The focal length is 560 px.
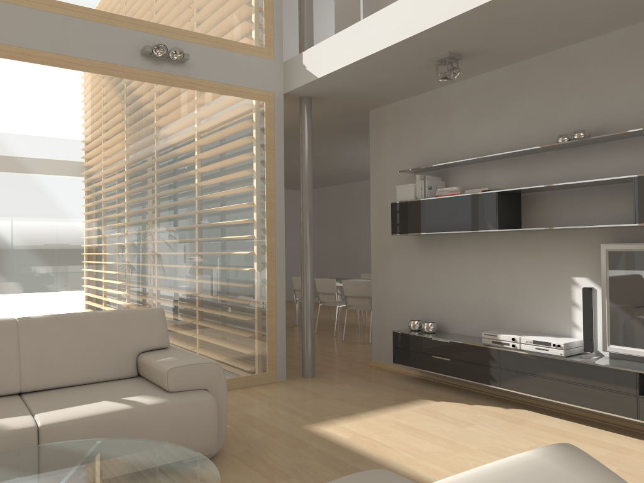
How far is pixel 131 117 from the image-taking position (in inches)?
175

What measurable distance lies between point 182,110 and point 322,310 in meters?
7.14

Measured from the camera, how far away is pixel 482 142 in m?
4.74

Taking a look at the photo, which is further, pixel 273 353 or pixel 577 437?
pixel 273 353

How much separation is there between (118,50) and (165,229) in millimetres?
1454

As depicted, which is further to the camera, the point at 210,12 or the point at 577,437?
the point at 210,12

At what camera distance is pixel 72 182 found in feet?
13.7

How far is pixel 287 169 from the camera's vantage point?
33.5ft

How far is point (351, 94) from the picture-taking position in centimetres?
530

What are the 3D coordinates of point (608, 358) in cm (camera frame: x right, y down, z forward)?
(194, 80, 378)

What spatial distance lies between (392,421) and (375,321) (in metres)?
1.97

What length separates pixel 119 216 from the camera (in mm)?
4383

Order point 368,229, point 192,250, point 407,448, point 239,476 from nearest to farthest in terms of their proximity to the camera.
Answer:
point 239,476 → point 407,448 → point 192,250 → point 368,229

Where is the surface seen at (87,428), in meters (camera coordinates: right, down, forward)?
(-1.15, 0.92, 2.74)

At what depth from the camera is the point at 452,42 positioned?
400 cm

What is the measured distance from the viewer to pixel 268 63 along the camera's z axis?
17.0 feet

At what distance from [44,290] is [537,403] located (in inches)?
149

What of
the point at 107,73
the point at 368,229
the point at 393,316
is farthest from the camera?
the point at 368,229

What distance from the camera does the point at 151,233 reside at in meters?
4.53

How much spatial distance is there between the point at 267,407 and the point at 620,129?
324 centimetres

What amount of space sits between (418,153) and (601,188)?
1844mm

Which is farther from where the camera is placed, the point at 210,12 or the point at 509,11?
the point at 210,12

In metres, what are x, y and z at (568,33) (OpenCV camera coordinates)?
(1.70, -1.44, 3.85)
